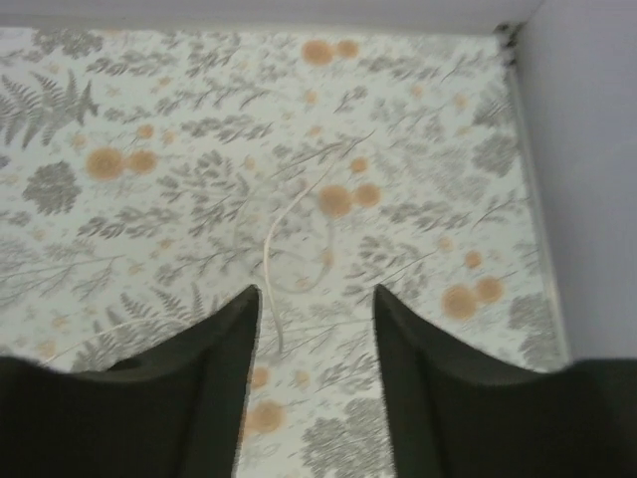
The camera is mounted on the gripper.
Input: Quick one: depth of the spot at x=235, y=69? Measure in m. Answer in a sentence.
Output: From the viewpoint of this photo, the spot at x=235, y=69 is 0.484 m away.
Input: Quick one: depth of the spot at x=46, y=63? Measure in m. Answer in a sentence.
Output: From the viewpoint of this photo, the spot at x=46, y=63 is 0.461 m away.
Input: Quick one: depth of the spot at x=324, y=414? Measure in m. Answer in a sentence.
Output: From the viewpoint of this photo, the spot at x=324, y=414 is 0.398 m away.
Input: Quick one: depth of the spot at x=492, y=193? Measure in m. Answer in a sentence.
Output: From the viewpoint of this photo, the spot at x=492, y=193 is 0.477 m away.
